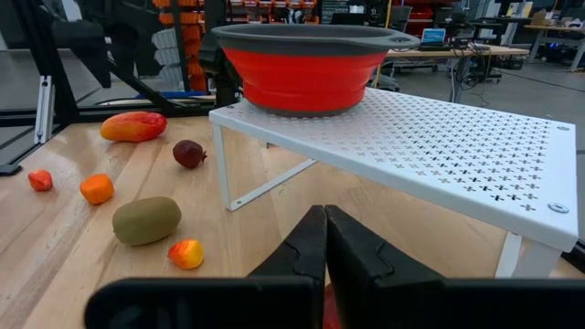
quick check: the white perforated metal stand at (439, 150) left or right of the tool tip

Right

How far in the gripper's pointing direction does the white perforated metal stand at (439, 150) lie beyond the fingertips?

13.5 cm

